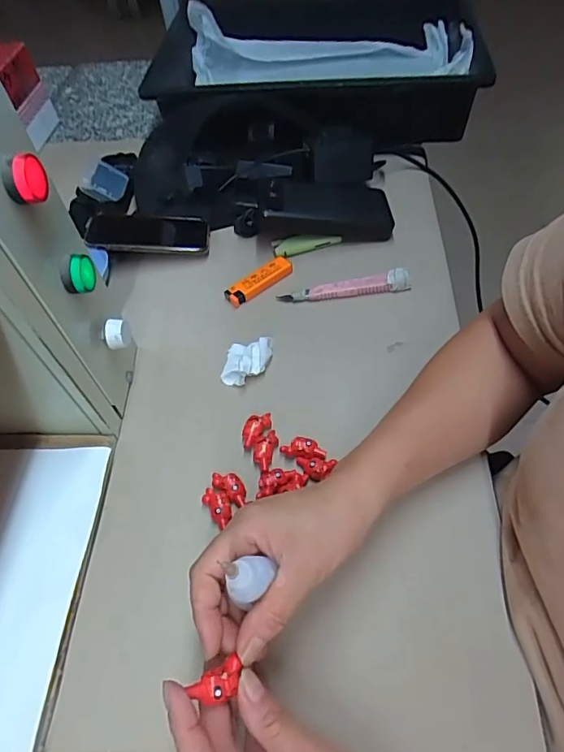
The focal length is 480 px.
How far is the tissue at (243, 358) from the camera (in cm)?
46.5
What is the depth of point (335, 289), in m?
0.507
